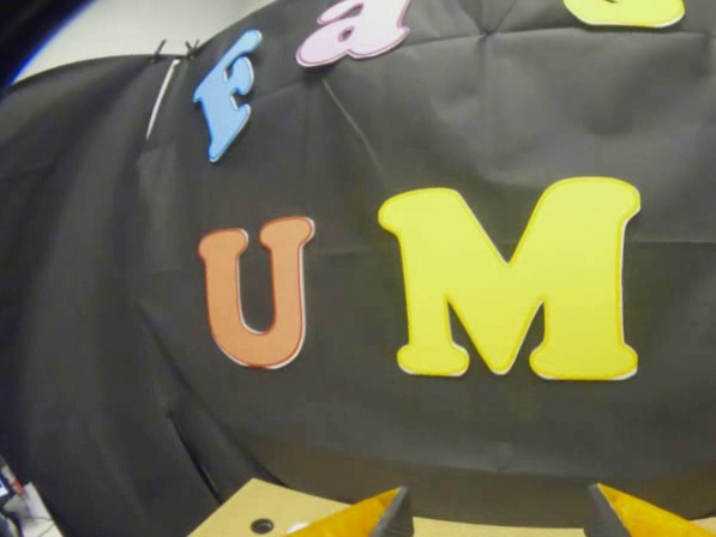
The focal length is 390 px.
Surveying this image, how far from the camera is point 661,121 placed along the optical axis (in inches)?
13.84

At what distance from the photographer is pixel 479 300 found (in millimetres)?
492

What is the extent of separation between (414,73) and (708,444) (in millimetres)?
784

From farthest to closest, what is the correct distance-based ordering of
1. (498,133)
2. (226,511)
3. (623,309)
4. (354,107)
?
(226,511) > (354,107) > (498,133) > (623,309)

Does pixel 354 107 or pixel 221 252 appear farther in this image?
pixel 221 252

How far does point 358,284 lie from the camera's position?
1.959ft

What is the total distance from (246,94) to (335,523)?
0.882 metres

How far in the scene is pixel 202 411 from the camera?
85.4 cm

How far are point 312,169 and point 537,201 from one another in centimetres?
38.0

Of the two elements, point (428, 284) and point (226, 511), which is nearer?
point (428, 284)

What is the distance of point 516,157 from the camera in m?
0.463

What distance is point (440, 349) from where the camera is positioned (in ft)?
1.722

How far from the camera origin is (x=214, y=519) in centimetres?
64.5

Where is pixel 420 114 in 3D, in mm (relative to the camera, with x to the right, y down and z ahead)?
(72, -267, 540)

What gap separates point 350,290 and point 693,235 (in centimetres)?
49.6

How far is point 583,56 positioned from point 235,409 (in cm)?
95.9

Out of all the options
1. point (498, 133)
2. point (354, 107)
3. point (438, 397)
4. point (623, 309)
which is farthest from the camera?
point (354, 107)

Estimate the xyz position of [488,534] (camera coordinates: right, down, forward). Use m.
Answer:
(0.192, 0.541, 0.509)

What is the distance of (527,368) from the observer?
45.9cm

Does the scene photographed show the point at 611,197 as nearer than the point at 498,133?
Yes

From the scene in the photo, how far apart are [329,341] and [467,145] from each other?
401mm

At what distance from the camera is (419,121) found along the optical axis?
541mm

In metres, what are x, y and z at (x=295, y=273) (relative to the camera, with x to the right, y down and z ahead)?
(-0.110, 0.007, 0.663)
